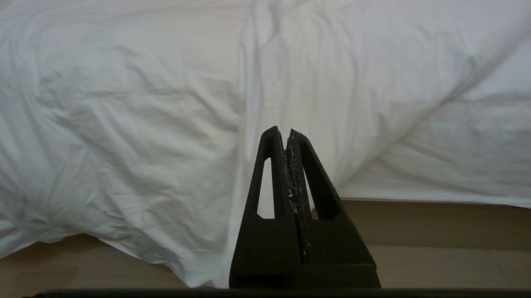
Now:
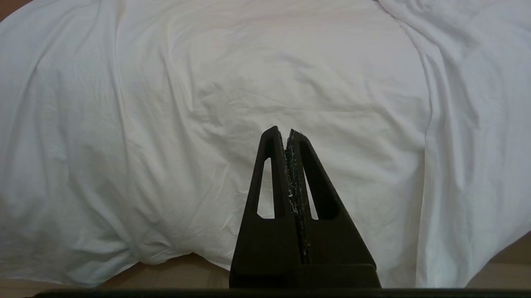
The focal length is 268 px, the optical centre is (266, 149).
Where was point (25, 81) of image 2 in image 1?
out of view
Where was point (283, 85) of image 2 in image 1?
[113, 73]
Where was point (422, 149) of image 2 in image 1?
[236, 127]
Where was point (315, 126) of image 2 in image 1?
[140, 108]
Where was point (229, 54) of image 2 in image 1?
[73, 45]
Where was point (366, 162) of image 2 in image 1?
[186, 140]
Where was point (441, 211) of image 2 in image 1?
[241, 182]
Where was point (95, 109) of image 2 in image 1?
out of view
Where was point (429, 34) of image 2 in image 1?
[256, 25]
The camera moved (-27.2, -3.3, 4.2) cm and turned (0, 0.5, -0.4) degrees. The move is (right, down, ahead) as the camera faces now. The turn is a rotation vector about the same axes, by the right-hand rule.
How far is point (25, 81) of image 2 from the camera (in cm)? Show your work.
Same point in image 1: out of view, so can't triangulate
Depth ≈ 41.4 cm
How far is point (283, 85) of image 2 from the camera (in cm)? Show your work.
Same point in image 1: (113, 73)
Lens distortion: small
Corrected for the turn = (113, 73) rotated by (0, -0.5, 0.4) degrees = (110, 72)
Disparity in x = 110 - 283 = -173 px
Pixels from centre = 110 - 266 = -156 px
Depth = (focal length · move right - pixels from centre · move ahead) / disparity = (268 · (-27.2) - (-156) · 4.2) / (-173) = (-7289.6 - (-655.2)) / (-173) = -6634.4 / (-173) = 38.3 cm
